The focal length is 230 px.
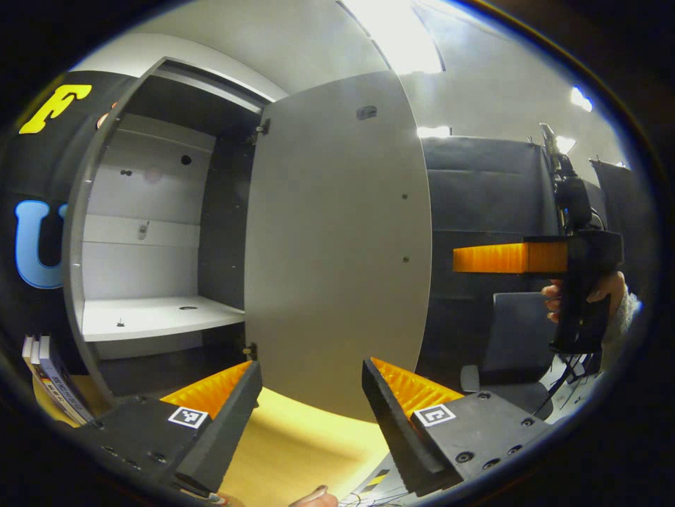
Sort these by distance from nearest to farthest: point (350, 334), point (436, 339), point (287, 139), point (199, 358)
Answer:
1. point (350, 334)
2. point (287, 139)
3. point (199, 358)
4. point (436, 339)

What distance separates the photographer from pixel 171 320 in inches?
12.51

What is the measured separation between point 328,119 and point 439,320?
3.853 feet

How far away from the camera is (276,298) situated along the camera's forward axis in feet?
1.31

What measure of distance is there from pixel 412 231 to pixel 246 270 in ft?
1.11

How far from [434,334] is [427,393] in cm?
119.8

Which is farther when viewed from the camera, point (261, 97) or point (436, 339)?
point (436, 339)

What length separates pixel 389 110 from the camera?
30.2 cm

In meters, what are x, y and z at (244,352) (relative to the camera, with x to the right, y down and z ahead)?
(-0.207, 0.259, 0.436)

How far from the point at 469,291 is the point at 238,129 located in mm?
1375

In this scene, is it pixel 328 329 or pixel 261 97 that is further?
pixel 261 97

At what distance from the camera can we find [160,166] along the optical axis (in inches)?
17.89

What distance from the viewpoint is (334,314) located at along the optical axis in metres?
0.34

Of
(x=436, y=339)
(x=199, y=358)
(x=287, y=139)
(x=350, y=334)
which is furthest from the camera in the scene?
(x=436, y=339)

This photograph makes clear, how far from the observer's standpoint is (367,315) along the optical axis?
0.32 meters

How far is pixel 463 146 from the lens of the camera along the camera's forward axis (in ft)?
3.69

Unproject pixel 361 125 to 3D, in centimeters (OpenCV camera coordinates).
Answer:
(4.9, -24.7, 32.7)

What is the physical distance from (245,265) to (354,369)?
1.036 ft

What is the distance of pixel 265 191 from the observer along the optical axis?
426mm

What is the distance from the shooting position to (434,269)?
112.8 cm

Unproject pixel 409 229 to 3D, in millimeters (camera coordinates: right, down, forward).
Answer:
(98, -36, 291)

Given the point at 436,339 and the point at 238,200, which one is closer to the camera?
the point at 238,200

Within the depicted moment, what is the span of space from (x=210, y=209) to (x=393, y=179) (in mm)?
514
